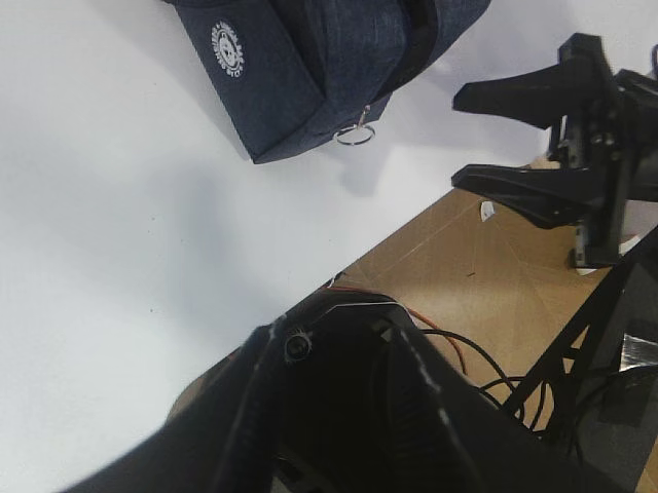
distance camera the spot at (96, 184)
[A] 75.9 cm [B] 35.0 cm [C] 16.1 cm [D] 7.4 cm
[B] 35.0 cm
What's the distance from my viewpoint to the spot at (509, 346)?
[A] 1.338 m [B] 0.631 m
[A] 1.338 m
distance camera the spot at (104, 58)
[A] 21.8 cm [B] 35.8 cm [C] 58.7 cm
[B] 35.8 cm
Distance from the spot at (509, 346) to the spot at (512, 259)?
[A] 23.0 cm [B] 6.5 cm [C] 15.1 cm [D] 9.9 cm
[A] 23.0 cm
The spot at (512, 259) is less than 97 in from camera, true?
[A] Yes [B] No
[A] Yes
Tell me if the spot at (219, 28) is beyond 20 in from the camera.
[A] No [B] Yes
[A] No
